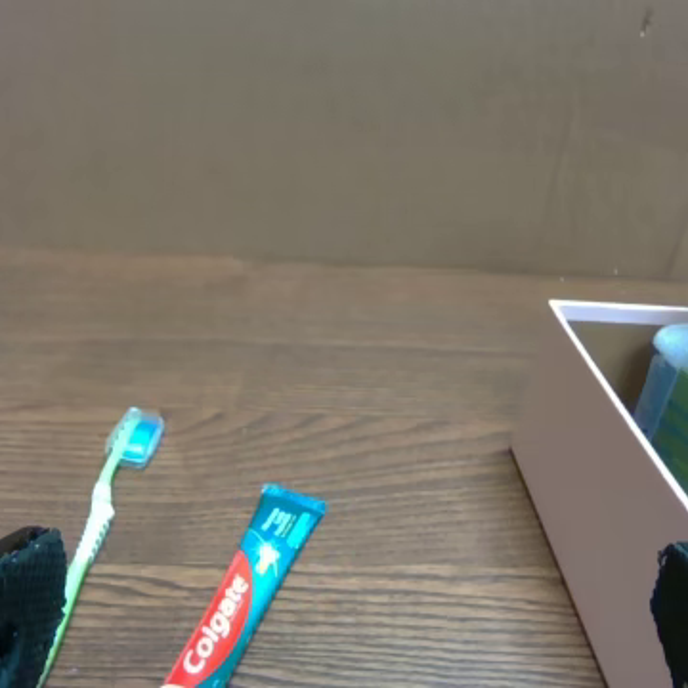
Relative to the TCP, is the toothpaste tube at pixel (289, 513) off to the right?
No.

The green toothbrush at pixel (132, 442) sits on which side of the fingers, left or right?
left

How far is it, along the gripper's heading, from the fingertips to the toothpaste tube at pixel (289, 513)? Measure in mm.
175

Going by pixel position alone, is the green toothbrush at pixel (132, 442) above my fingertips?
Yes.

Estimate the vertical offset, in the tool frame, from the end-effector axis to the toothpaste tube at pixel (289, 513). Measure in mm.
down: 142

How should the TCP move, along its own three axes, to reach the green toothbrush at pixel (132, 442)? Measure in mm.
left: 128, down: 132, forward: 221

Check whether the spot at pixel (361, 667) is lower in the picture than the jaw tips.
Yes.

